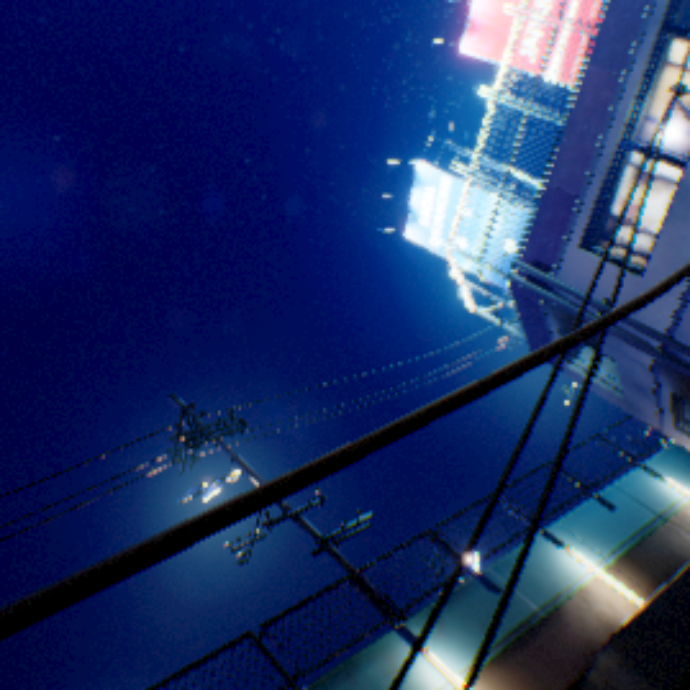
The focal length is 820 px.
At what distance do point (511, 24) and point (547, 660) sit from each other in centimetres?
1555

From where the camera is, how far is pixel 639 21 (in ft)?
60.0

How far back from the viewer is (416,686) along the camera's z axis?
1561 cm

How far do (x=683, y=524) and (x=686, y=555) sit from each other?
1.21 metres

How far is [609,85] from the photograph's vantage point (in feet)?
62.7

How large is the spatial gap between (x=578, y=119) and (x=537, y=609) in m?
10.9

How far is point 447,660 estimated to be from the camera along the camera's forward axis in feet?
53.4

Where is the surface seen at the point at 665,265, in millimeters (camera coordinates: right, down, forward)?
(7098, -2027, 19328)

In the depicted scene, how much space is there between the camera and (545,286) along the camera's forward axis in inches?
846

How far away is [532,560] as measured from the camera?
19.3m

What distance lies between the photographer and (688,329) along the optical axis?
63.6ft

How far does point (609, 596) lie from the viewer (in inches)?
750

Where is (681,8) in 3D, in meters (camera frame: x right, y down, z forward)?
(7.46, -7.68, 18.25)

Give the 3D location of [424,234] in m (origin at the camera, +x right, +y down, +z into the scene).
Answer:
(2.34, -3.66, 25.65)

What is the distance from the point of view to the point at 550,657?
17.1 m
